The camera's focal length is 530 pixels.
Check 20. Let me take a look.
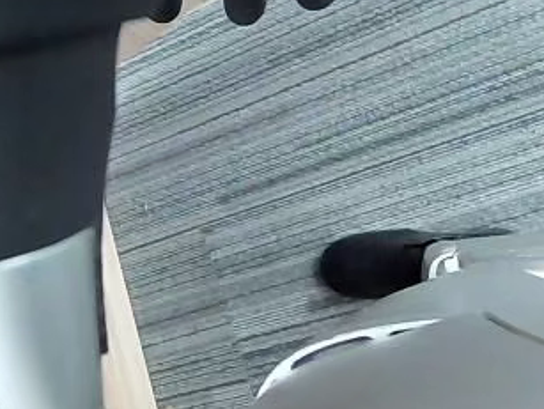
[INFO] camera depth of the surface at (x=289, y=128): 0.61 meters.
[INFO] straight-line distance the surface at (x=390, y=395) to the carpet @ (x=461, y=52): 0.53 meters.
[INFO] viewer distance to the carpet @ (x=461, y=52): 0.58 meters.
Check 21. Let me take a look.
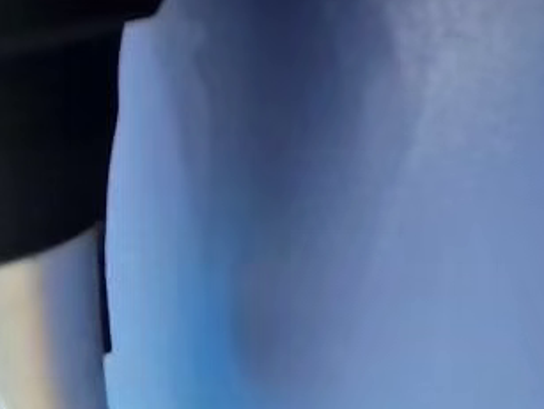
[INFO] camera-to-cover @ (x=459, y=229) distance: 0.11 meters.
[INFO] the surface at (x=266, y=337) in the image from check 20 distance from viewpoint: 0.61 meters.
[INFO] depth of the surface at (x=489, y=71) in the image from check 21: 0.10 meters.
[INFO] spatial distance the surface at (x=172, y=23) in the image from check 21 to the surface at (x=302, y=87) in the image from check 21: 0.03 meters.
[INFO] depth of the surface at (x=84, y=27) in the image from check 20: 0.05 meters.
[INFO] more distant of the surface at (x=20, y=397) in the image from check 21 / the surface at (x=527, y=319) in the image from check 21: The surface at (x=527, y=319) in the image from check 21.
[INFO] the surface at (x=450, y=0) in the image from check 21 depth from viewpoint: 0.09 meters.
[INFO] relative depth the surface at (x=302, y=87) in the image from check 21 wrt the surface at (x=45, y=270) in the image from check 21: 0.04 meters.
